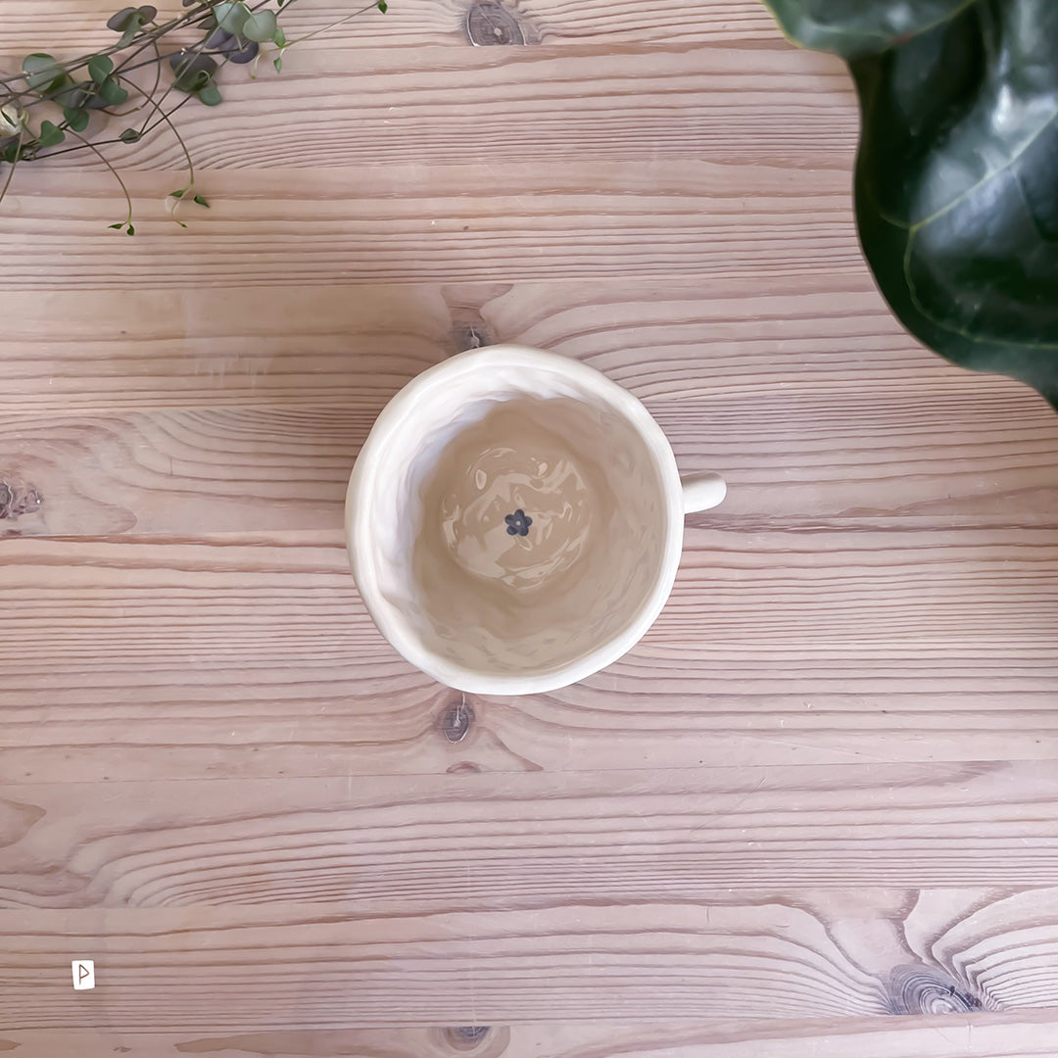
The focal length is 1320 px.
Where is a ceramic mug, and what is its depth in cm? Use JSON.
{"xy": [517, 519], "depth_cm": 39.4}
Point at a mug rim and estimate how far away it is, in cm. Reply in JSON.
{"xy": [367, 531], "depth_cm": 33.7}
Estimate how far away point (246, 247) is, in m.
0.39
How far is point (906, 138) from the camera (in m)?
0.24
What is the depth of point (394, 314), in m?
0.40
